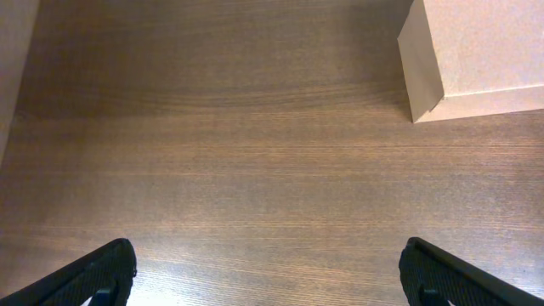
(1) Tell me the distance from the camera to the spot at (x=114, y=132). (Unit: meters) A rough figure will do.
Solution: 0.46 m
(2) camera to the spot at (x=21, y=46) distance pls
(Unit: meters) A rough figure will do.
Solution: 0.52 m
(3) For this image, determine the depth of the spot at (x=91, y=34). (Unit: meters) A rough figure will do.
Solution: 0.51 m
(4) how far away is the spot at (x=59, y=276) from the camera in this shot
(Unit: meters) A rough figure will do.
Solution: 0.07 m
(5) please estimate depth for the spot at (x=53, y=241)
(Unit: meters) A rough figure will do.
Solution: 0.44 m
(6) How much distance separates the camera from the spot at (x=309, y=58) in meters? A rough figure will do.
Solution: 0.42 m
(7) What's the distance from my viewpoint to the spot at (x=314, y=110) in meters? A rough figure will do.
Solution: 0.41 m
